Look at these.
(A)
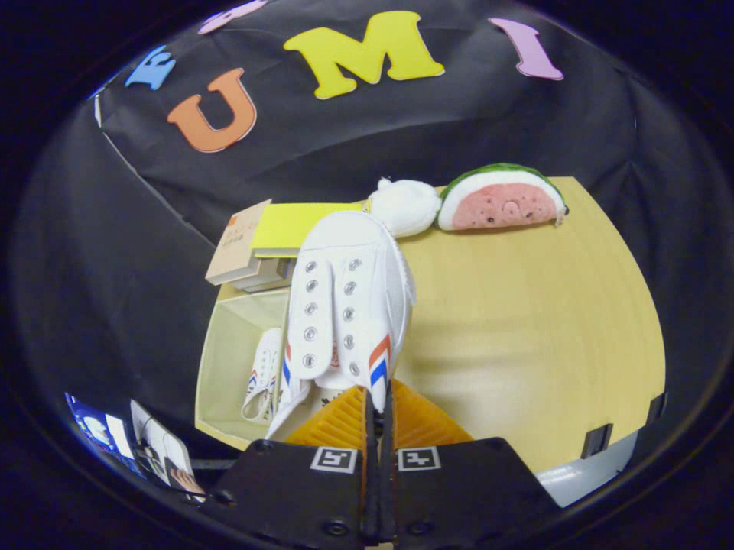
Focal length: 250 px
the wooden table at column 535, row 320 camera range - 34.8 cm
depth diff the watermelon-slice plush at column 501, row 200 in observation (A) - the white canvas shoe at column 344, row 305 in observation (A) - 26.6 cm
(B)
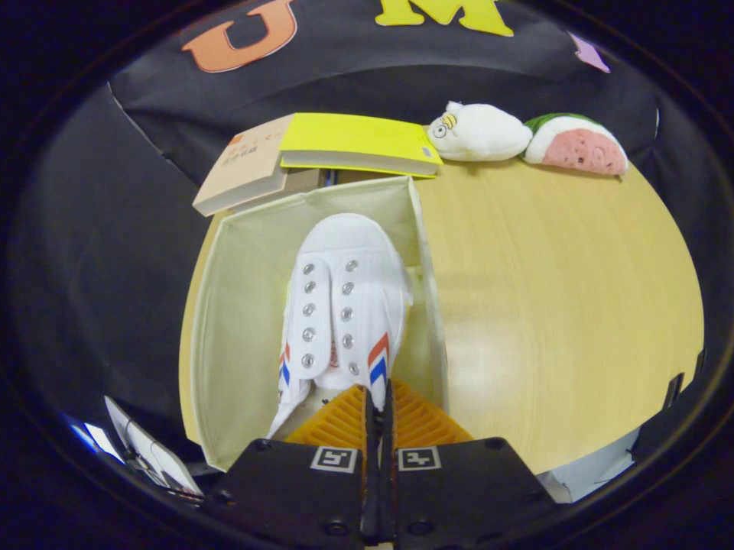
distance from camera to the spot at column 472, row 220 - 33.5 cm
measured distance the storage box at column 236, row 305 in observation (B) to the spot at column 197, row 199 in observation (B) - 26.4 cm
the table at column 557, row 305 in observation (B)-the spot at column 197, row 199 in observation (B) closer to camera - the table at column 557, row 305 in observation (B)
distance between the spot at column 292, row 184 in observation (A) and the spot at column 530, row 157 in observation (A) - 73.8 cm
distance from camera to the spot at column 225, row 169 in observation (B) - 34.2 cm
